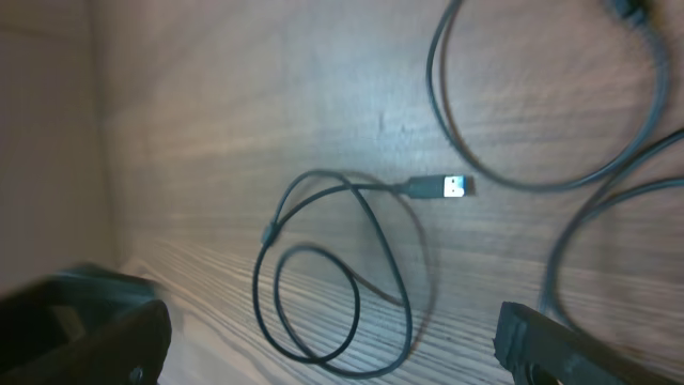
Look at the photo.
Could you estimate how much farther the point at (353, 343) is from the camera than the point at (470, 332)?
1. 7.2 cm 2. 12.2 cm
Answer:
1
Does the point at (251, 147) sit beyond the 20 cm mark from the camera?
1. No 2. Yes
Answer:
2
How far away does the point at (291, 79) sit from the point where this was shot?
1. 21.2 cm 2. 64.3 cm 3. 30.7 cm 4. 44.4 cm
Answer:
3
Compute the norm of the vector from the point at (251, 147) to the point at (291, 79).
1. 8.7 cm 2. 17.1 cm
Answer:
1
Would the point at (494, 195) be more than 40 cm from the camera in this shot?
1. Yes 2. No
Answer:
2
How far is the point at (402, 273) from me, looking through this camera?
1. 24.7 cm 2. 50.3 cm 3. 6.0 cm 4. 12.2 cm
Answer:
1
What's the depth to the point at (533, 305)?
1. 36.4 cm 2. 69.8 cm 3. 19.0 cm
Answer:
3
